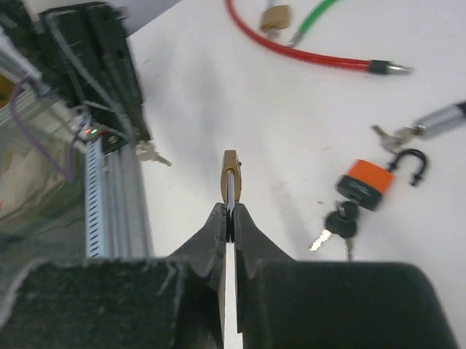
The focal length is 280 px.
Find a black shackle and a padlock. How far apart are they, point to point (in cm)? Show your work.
Black shackle: pixel (416, 153), depth ≈ 30.1 cm
Padlock: pixel (366, 182), depth ≈ 29.5 cm
Difference in the image plane ≈ 6.5 cm
Depth difference = 30.1 - 29.5 = 0.6 cm
Straight-line distance = sqrt(difference in the image plane^2 + depth difference^2) = sqrt(6.5^2 + 0.6^2) = 6.5 cm
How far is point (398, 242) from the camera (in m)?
0.279
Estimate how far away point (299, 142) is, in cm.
37.1
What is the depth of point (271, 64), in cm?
45.0
